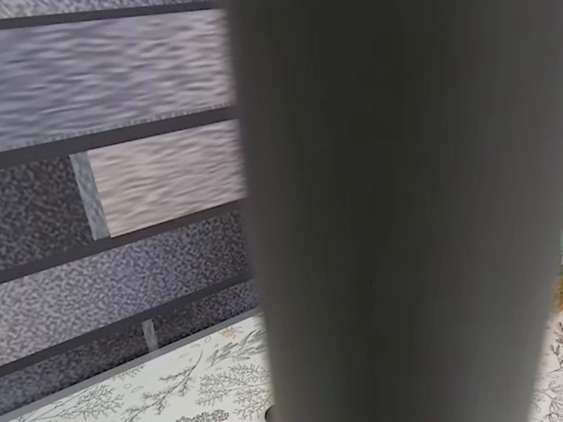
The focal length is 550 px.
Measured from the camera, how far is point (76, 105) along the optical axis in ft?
1.746

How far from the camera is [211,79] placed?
0.586 meters

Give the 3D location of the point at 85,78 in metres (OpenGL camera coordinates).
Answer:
(-0.160, 0.101, -0.530)

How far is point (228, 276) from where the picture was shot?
661 millimetres

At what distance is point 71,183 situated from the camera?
1.797ft

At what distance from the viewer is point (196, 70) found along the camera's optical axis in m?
0.576

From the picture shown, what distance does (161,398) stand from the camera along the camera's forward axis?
20.98 inches

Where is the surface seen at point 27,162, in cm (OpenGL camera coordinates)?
(-20.7, 3.4, -52.5)

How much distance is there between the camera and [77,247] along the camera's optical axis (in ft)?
1.856

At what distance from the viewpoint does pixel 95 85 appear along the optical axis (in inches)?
21.09

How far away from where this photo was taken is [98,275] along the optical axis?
0.582 meters

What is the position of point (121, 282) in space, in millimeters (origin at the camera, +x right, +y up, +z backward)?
(-155, -72, -596)
